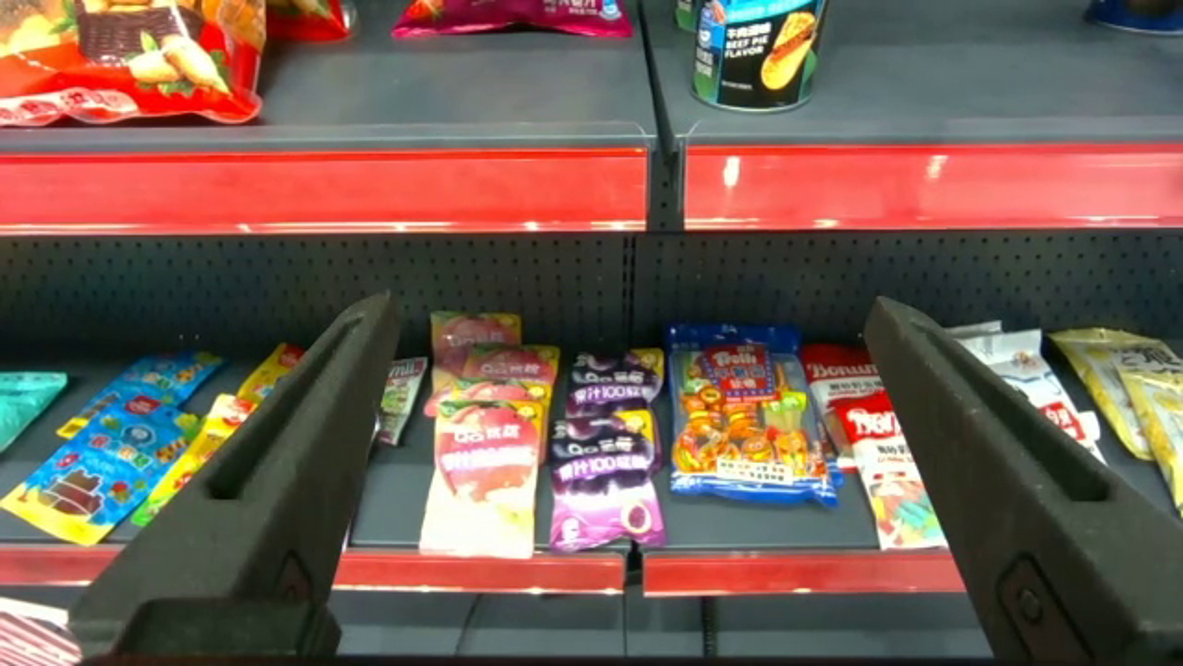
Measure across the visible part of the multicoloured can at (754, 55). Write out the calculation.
True size ≈ 6.1 cm
Endpoints: (695, 55), (816, 55)
Apparent size = 816 - 695 = 121 px
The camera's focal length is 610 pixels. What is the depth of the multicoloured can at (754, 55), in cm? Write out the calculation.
Depth = focal length · true size / apparent size = 610 · 6.1 / 121 = 30.8 cm
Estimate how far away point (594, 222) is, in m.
0.301
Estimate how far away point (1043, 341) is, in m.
0.782
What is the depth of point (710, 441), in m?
0.629
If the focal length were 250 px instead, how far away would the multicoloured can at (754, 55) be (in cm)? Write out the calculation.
Depth = focal length · true size / apparent size = 250 · 6.1 / 121 = 12.6 cm
